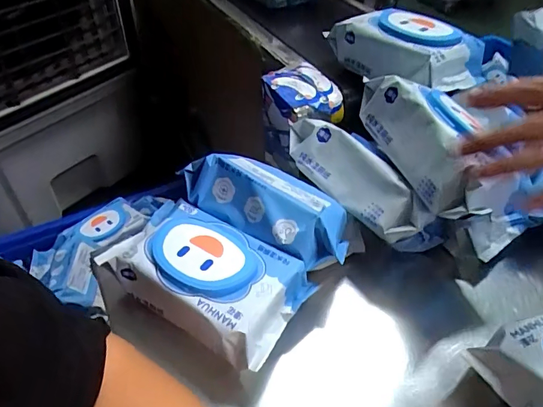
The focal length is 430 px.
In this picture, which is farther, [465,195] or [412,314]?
[412,314]

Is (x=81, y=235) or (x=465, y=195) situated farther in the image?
(x=81, y=235)

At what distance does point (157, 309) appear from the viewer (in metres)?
0.433

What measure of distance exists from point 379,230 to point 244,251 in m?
0.138

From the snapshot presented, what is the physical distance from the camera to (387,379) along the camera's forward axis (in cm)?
46.2

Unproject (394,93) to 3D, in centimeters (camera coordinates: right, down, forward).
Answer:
(13.0, -11.6, 45.6)

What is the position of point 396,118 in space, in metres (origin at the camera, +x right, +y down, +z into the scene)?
(0.132, -0.089, 0.455)

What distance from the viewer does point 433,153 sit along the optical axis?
399 mm

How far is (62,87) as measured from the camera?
106.9 cm

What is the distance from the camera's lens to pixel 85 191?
1358 millimetres

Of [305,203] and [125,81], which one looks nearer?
[305,203]

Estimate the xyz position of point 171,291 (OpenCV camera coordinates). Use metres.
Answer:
(-0.090, 0.079, 0.390)

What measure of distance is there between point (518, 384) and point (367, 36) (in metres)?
0.411

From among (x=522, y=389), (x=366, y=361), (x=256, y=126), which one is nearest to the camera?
(x=522, y=389)

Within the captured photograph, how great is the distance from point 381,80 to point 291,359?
0.321 m

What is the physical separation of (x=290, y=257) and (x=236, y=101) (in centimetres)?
74.7

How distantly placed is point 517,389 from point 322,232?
203 millimetres

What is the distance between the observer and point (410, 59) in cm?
49.9

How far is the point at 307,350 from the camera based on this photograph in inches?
18.82

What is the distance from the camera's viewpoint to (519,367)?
0.345 m

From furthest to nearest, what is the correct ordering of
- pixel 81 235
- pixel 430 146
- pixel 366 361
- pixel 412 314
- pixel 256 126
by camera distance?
pixel 256 126
pixel 81 235
pixel 412 314
pixel 366 361
pixel 430 146

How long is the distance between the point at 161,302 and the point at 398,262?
277mm

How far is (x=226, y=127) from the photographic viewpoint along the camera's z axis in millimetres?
1242
